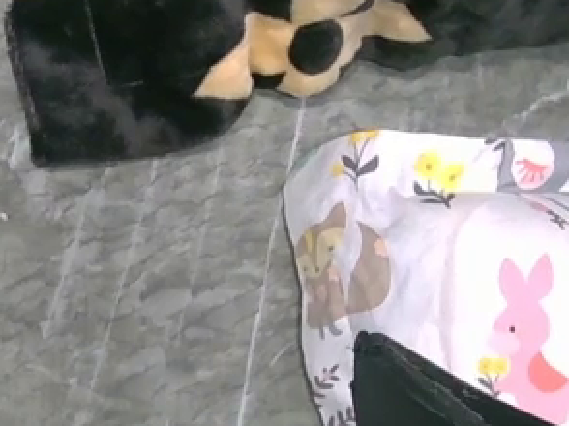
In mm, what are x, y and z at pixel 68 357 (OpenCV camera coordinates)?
(-101, 68, 342)

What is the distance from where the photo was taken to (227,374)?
1.251ft

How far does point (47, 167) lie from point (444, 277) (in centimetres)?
19.6

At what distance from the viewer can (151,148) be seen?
0.384 m

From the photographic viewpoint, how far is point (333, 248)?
38.8cm

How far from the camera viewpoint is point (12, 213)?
344 millimetres

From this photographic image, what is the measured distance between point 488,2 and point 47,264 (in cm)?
27.5

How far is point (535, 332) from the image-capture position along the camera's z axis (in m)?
0.365

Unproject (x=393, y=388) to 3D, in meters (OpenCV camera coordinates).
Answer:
(0.018, 0.029, 0.127)

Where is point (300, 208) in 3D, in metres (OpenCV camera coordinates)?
(0.008, -0.002, 0.407)

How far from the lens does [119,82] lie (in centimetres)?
37.3

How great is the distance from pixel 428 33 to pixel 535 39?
0.105m

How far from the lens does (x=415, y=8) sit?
1.407 ft

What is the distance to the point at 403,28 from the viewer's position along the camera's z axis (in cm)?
44.3

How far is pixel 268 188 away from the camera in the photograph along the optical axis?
419 millimetres

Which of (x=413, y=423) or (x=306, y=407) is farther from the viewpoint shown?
(x=306, y=407)

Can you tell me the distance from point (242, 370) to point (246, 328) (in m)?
0.022

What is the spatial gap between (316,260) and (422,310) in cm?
6.0

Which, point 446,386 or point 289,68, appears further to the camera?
point 289,68

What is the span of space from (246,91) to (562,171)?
0.582 feet

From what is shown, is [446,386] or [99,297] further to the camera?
[99,297]
